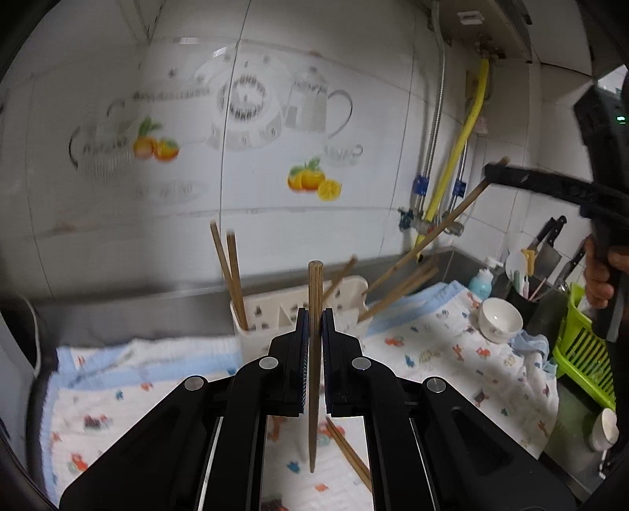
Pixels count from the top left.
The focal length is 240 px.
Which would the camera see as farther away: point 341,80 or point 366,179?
point 366,179

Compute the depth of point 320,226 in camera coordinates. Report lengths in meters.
0.415

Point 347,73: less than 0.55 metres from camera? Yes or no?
yes

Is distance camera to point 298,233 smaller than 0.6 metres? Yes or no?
yes

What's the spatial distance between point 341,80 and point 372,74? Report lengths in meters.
0.069

